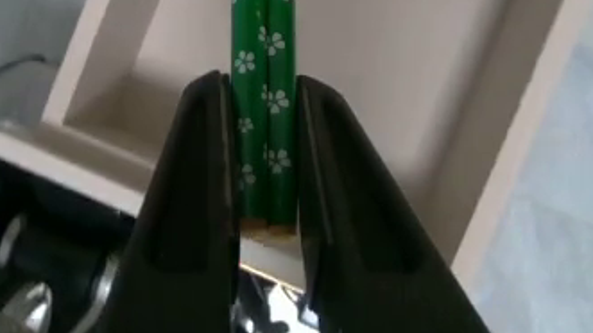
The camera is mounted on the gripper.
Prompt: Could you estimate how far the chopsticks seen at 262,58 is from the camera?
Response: About 0.129 m

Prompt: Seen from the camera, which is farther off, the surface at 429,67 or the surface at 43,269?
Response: The surface at 43,269

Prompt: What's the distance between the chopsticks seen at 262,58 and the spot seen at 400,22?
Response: About 0.483 m

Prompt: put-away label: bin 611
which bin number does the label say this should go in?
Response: it should go in bin 611.

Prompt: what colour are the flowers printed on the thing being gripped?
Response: white

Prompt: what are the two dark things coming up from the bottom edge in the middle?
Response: the gripper's fingers

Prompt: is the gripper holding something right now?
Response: yes, it's holding something between its fingers.

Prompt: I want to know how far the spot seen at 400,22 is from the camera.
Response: About 0.585 m

